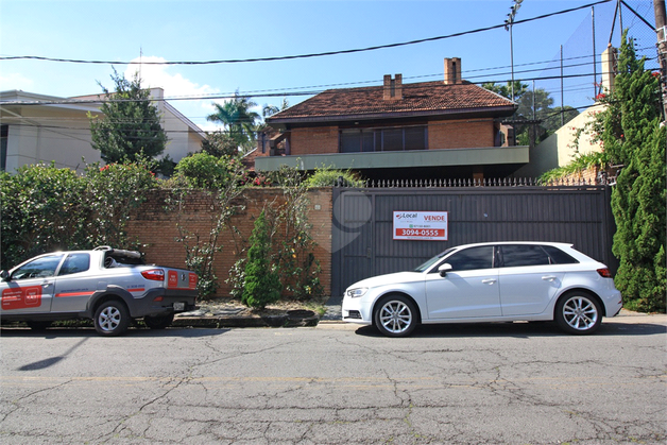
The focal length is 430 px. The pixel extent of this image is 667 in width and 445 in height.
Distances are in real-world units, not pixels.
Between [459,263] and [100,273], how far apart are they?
257 inches

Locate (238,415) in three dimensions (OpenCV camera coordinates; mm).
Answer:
(-875, 1780, 3980)

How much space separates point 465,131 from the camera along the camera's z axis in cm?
2052

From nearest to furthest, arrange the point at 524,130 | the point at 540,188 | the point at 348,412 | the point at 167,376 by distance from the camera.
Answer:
the point at 348,412
the point at 167,376
the point at 540,188
the point at 524,130

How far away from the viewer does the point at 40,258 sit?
8500mm

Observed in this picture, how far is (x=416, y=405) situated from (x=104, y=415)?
2.94m

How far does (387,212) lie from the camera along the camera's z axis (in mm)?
11398

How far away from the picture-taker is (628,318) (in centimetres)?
872

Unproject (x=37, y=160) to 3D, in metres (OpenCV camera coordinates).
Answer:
(-14.58, -3.04, 21.31)

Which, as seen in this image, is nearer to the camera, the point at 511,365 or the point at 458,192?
the point at 511,365

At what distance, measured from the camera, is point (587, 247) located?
10688 mm

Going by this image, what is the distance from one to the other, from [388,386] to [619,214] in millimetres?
8043

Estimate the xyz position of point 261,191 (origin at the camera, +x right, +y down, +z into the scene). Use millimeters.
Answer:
(-1931, -829, 11641)

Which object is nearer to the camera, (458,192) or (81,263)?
(81,263)

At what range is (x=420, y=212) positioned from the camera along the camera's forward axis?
11.3 metres

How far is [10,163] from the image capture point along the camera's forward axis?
21.0 meters

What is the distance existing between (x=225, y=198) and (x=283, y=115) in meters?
11.4

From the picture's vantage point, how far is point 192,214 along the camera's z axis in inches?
467

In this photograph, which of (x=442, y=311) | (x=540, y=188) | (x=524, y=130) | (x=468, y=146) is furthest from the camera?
(x=524, y=130)

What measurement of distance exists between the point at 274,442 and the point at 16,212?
11.5 metres

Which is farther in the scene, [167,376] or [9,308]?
[9,308]

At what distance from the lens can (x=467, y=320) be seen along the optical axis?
23.3 ft

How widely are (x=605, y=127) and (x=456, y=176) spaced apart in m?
11.9
